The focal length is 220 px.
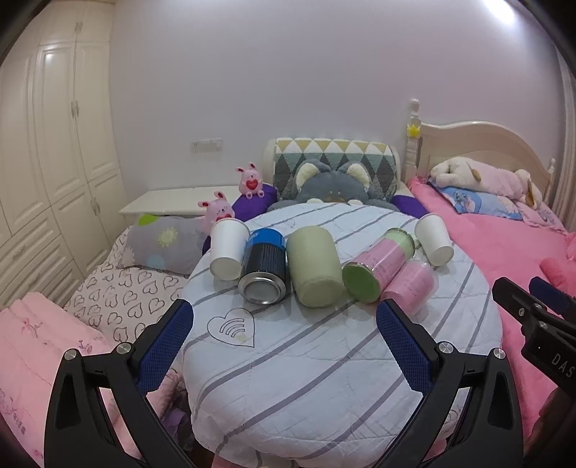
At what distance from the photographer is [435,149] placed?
3.383ft

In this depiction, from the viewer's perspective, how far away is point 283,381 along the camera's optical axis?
7.80 inches

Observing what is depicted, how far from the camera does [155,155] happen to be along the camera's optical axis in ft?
4.574

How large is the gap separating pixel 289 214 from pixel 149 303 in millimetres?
746

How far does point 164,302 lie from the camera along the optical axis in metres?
0.824

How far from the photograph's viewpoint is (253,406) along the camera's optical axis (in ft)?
0.568

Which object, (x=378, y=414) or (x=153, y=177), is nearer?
(x=378, y=414)

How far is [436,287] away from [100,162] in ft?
6.772

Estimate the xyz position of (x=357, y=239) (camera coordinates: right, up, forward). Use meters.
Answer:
(0.149, -0.007, 0.426)

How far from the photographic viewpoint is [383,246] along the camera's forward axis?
29.8 cm

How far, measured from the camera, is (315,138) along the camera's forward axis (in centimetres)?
119.1

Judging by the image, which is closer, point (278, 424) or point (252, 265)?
point (278, 424)

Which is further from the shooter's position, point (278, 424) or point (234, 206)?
point (234, 206)

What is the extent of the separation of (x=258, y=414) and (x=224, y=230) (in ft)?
0.878

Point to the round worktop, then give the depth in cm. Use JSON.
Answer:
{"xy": [324, 360], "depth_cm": 21.8}

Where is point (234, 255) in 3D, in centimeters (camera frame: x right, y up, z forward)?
(-7.0, -2.8, 31.5)

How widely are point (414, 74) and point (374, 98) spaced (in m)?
0.322

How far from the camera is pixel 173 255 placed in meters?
0.975
